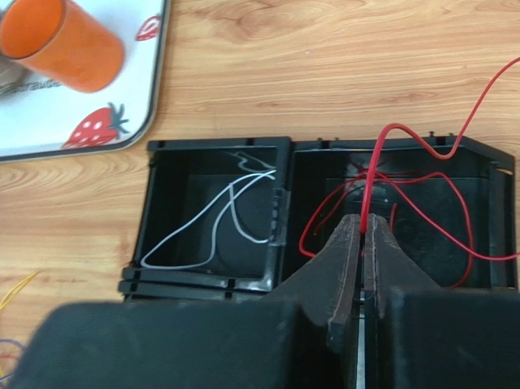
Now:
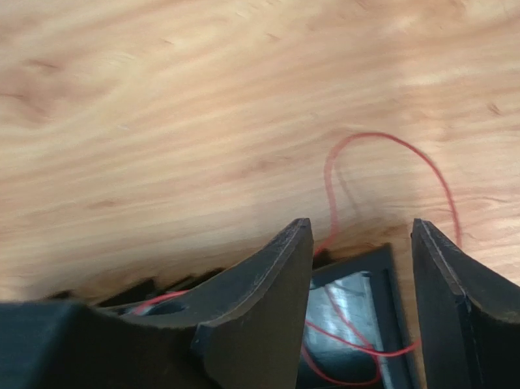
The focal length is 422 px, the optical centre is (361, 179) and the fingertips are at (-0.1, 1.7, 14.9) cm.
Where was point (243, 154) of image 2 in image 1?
[398, 85]
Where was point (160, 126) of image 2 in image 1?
[337, 56]
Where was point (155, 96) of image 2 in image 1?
[340, 35]
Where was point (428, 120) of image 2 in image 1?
out of view
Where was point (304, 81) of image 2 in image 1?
[462, 42]
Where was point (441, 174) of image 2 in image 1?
out of view
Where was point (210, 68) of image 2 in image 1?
[390, 23]
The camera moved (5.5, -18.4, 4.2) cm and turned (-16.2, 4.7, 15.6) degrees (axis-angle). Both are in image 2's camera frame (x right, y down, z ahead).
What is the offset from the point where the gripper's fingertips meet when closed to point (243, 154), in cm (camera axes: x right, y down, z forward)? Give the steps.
In image 1: (398, 85)
Lens distortion: small
Corrected for the turn = (398, 85) rotated by (16.2, -4.7, -15.6) degrees = (319, -53)
Parallax in y = -53 - 154 = -207 px
Pixels from centre = -53 - 179 = -232 px
Depth = (focal length × move down - pixels from centre × move ahead) / parallax = (422 × (-18.4) - (-232) × 4.2) / (-207) = (-7764.8 - (-974.4)) / (-207) = -6790.4 / (-207) = 32.8 cm
Right of the camera = (x - centre x) × depth / focal length = (243 - 361) × 32.8 / 422 = -9.2 cm
Down from the camera = (y - centre y) × depth / focal length = (154 - 179) × 32.8 / 422 = -1.9 cm
Offset = (right, down, depth) - fingertips = (-9.2, -1.9, 32.8) - (-0.1, 1.7, 14.9) = (-9.1, -3.6, 17.9) cm
Would the fingertips close on that exact spot? no
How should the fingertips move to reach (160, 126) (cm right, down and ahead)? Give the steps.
In image 1: (337, 56)
Lens distortion: small
Corrected for the turn = (337, 56) rotated by (16.2, -4.7, -15.6) degrees = (242, -72)
Parallax in y = -72 - 126 = -198 px
Pixels from centre = -72 - 179 = -251 px
Depth = (focal length × move down - pixels from centre × move ahead) / parallax = (422 × (-18.4) - (-251) × 4.2) / (-198) = (-7764.8 - (-1054.2)) / (-198) = -6710.6 / (-198) = 33.9 cm
Right of the camera ≈ -16.3 cm
Down from the camera ≈ -4.3 cm
Offset = (right, down, depth) - fingertips = (-16.3, -4.3, 33.9) - (-0.1, 1.7, 14.9) = (-16.2, -6.0, 19.0) cm
Would the fingertips close on that exact spot? no
